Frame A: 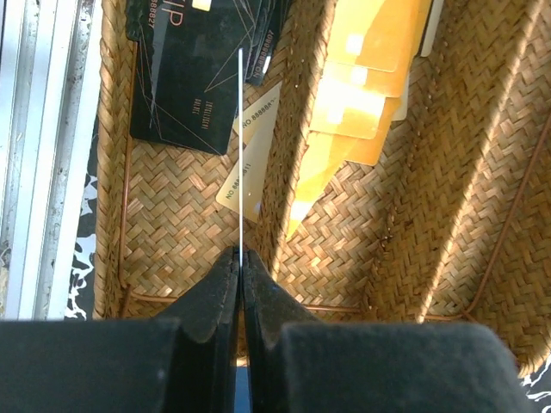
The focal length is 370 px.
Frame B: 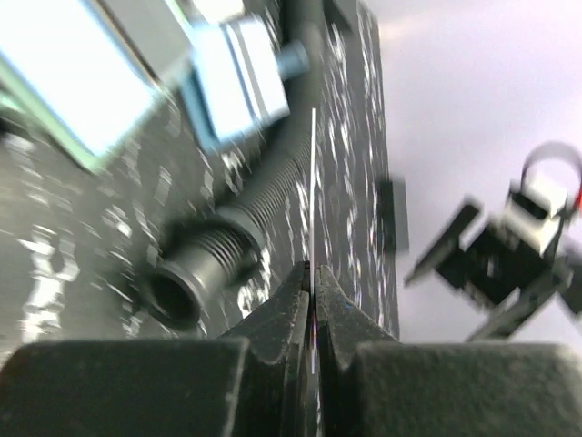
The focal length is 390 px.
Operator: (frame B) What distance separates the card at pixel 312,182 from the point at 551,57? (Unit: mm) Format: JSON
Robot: {"answer_mm": 566}
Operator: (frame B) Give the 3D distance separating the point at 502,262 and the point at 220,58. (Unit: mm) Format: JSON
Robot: {"answer_mm": 359}
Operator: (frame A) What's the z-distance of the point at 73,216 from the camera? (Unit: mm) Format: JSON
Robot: {"answer_mm": 216}
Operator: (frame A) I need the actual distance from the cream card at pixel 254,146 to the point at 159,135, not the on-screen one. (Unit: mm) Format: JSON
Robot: {"answer_mm": 53}
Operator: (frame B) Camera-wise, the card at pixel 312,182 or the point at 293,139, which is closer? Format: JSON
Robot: {"answer": "point at 293,139"}
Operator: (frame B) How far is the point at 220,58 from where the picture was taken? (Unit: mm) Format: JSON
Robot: {"answer_mm": 362}
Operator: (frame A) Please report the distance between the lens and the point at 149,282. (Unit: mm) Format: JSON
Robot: {"answer_mm": 229}
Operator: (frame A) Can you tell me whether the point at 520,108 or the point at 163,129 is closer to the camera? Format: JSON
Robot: {"answer": "point at 163,129"}
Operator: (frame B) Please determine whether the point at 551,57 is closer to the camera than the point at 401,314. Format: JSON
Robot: {"answer": true}
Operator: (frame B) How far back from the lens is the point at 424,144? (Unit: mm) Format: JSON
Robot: {"answer_mm": 845}
